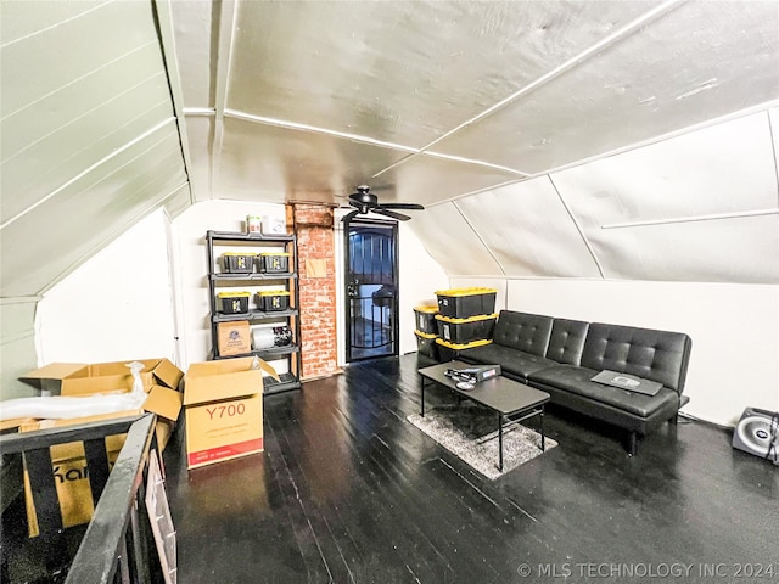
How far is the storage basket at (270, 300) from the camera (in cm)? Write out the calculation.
Edge pixels: (255, 301), (290, 300)
True span ≈ 39.6 cm
Span in pixels = sqrt((290 - 255)^2 + (301 - 300)^2) = 35 px
Focal length ≈ 320 px
Depth = focal length * true span / span in pixels = 320 * 39.6 / 35 = 362.1 cm
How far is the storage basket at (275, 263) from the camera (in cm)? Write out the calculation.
Edge pixels: (258, 263), (289, 263)
True span ≈ 35.0 cm
Span in pixels = 289 - 258 = 31 px
Depth = focal length * true span / span in pixels = 320 * 35.0 / 31 = 361.3 cm
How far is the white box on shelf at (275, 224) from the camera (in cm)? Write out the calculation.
Edge pixels: (261, 224), (286, 225)
True span ≈ 27.8 cm
Span in pixels = sqrt((286 - 261)^2 + (225 - 224)^2) = 25 px
Depth = focal length * true span / span in pixels = 320 * 27.8 / 25 = 355.8 cm
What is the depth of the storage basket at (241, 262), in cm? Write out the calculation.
Edge pixels: (221, 262), (256, 263)
True span ≈ 37.9 cm
Span in pixels = sqrt((256 - 221)^2 + (263 - 262)^2) = 35 px
Depth = focal length * true span / span in pixels = 320 * 37.9 / 35 = 346.5 cm
